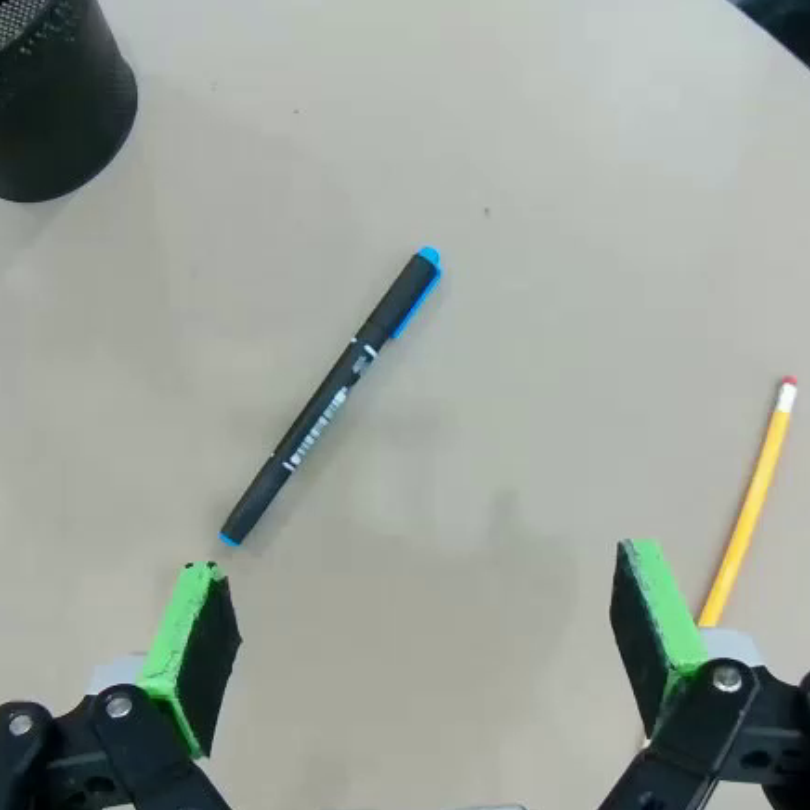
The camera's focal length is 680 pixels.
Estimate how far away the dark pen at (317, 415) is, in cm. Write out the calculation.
Actual size ≈ 13.1 cm
Opposite edges: (225, 542), (437, 252)
Size in pixels = √((437 − 225)² + (542 − 252)²) = 359 px
Distance = focal length × actual size / size in pixels = 680 × 13.1 / 359 = 24.8 cm
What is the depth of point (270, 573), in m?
0.24
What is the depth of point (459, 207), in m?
0.26
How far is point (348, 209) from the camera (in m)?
0.25
